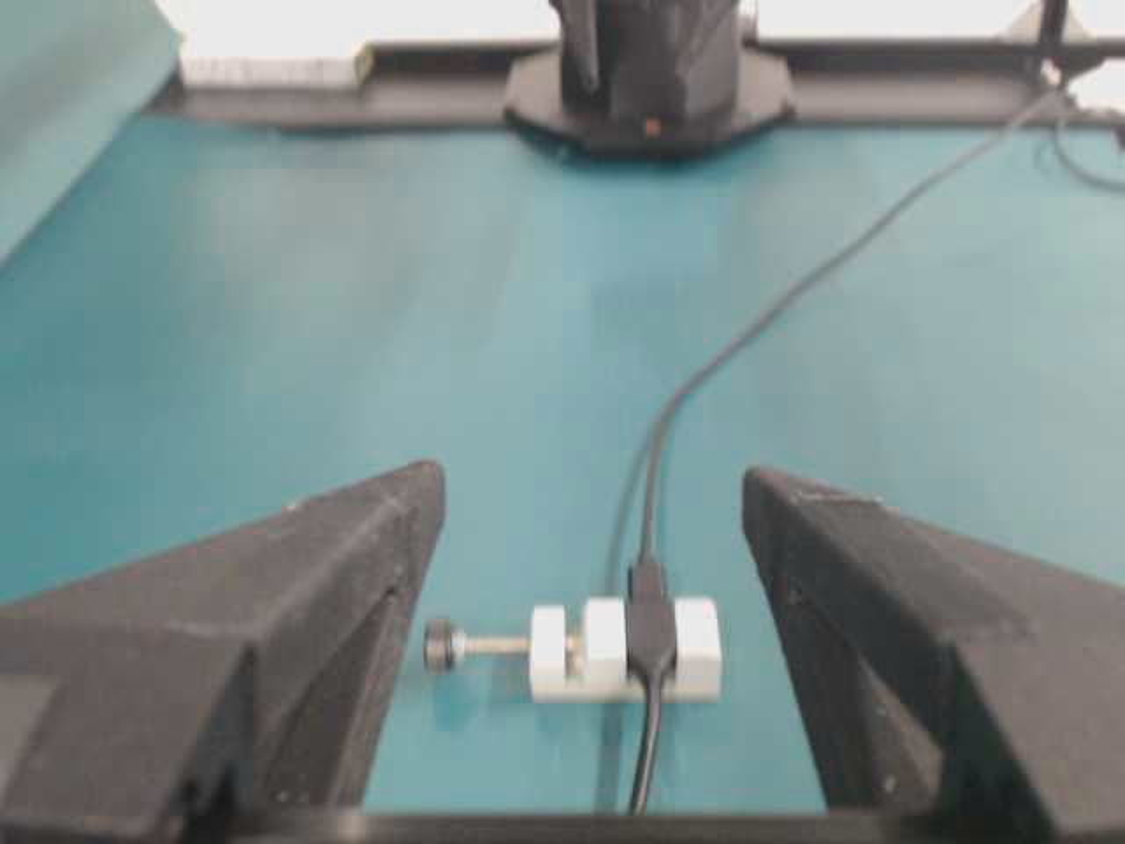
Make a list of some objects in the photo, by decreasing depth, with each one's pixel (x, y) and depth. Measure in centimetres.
- black cable: [1081, 173], 66.3 cm
- metal screw: [445, 646], 35.8 cm
- white plastic block: [547, 654], 35.2 cm
- white plastic block: [698, 663], 34.3 cm
- black cable: [645, 765], 32.3 cm

